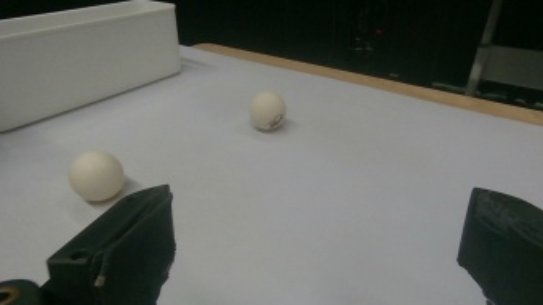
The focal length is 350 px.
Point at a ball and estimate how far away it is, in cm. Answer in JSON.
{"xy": [96, 170], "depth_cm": 26.0}
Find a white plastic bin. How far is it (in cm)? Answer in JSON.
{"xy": [31, 66], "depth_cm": 37.0}
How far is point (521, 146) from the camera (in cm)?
33.5
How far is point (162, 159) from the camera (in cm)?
33.2
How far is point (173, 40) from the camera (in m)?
0.49
